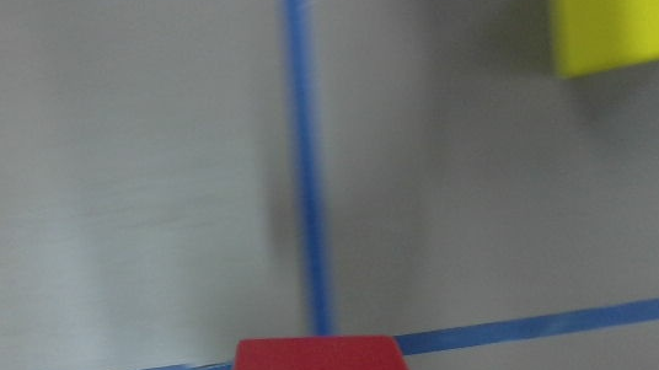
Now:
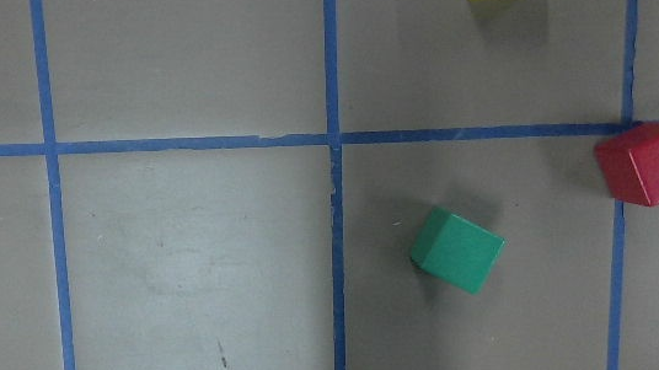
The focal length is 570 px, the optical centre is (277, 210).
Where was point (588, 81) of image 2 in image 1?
out of view
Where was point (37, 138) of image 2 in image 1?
out of view
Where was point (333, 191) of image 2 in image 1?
out of view
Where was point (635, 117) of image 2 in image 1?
out of view
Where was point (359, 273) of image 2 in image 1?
out of view
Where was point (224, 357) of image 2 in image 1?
out of view
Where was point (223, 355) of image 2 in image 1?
out of view
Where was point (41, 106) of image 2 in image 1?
out of view
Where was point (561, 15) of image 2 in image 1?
out of view
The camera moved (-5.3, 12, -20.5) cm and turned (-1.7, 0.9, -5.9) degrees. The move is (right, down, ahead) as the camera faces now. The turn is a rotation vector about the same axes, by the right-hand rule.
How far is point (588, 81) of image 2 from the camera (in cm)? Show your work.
Same point in image 1: out of view, so can't triangulate
Depth by eye ≈ 46.6 cm
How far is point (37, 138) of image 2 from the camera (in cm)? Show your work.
Same point in image 1: out of view, so can't triangulate
Depth by eye ≈ 47.6 cm
